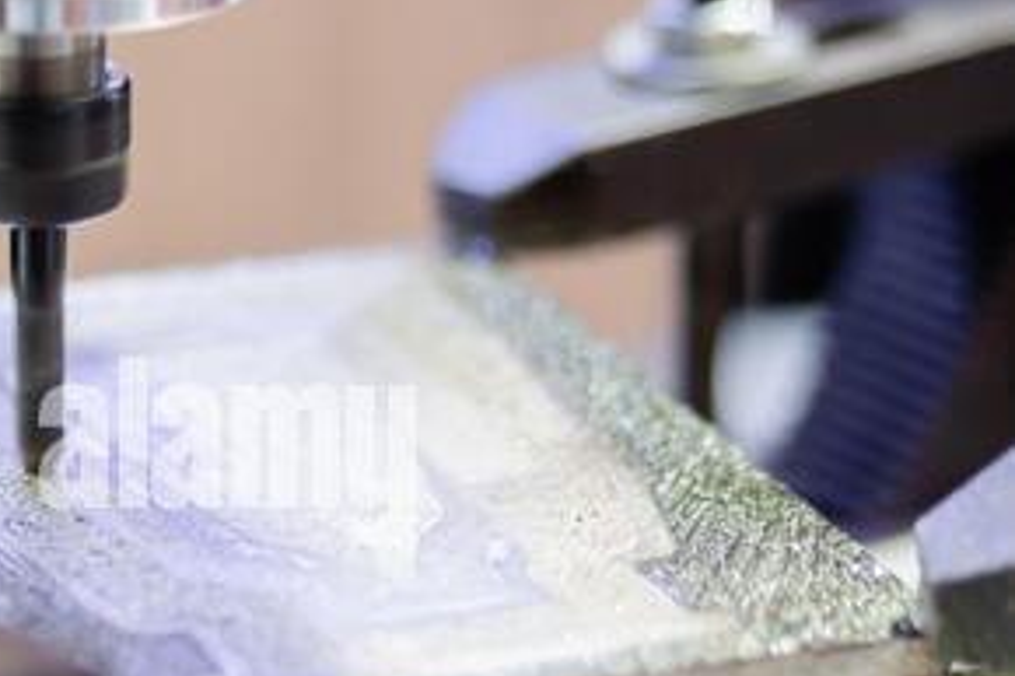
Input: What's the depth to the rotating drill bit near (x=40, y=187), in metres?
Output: 0.45 metres
